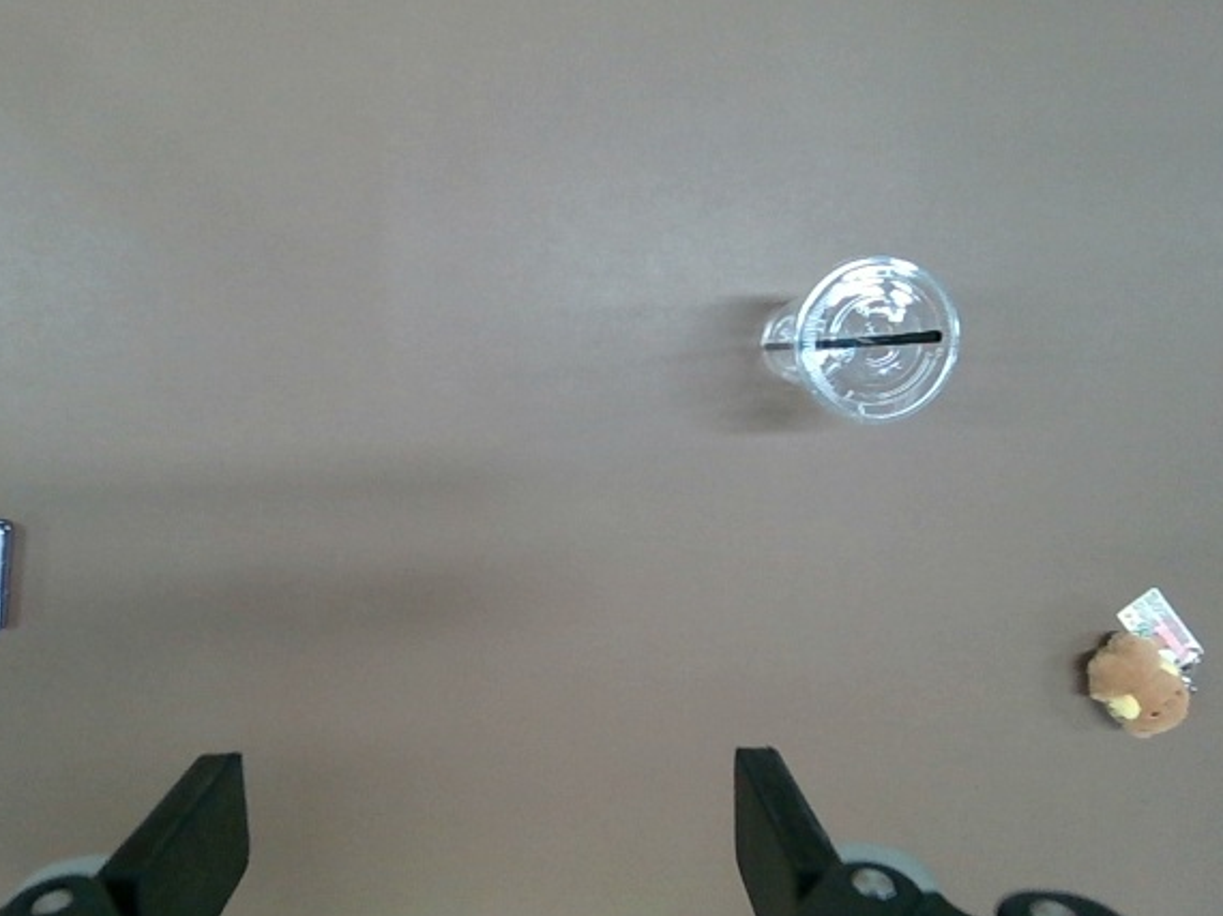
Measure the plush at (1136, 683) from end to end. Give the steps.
Real size ≈ 7.8 cm
Edge pixels: (1100, 647), (1176, 723)
Apparent size = √((1176 − 1100)² + (723 − 647)²) = 107 px
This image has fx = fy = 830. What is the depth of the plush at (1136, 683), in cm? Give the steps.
Depth = focal length × real size ÷ apparent size = 830 × 7.8 ÷ 107 = 60.5 cm
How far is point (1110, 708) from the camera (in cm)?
64.4
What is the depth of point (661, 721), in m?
0.664
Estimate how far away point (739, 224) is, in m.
0.613
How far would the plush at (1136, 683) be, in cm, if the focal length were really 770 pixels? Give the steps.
Depth = focal length × real size ÷ apparent size = 770 × 7.8 ÷ 107 = 56.1 cm
